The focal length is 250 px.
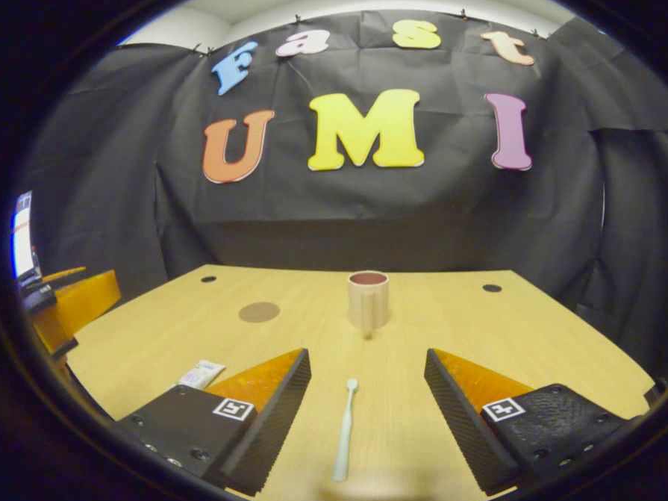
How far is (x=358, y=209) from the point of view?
0.693 metres

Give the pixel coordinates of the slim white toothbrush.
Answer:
[344,430]

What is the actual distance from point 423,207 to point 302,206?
36.7 centimetres

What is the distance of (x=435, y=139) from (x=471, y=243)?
1.249 ft

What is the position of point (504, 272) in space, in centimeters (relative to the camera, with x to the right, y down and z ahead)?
(52.0, 7.8, 59.9)

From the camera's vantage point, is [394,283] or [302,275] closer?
[394,283]

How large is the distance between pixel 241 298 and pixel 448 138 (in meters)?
0.768

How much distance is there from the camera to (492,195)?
0.579 metres

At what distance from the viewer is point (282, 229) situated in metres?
0.765

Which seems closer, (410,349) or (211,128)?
(410,349)

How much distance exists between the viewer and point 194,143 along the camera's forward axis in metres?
0.785

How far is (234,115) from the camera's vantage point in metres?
0.739

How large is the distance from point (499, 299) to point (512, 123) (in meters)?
0.605

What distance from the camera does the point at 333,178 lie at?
0.702 m

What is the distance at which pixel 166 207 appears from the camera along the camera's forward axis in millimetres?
842

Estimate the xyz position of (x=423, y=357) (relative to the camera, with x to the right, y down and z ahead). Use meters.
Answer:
(0.130, 0.185, 0.310)

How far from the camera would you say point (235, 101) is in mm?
727

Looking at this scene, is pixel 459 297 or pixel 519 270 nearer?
pixel 459 297
